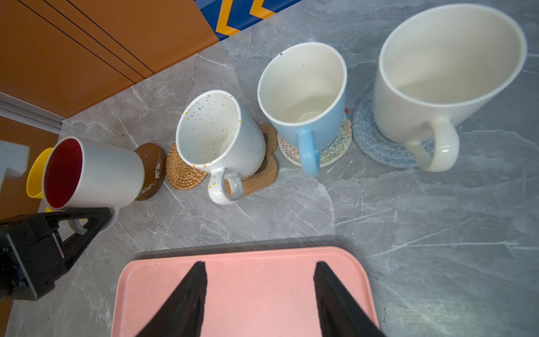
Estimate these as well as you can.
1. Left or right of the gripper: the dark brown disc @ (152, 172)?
left
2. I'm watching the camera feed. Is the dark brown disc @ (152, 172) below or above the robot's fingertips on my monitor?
above
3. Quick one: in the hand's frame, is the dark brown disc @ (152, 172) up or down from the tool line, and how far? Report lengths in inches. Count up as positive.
-3.5
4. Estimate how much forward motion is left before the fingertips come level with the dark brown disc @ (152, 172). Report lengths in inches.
10.0
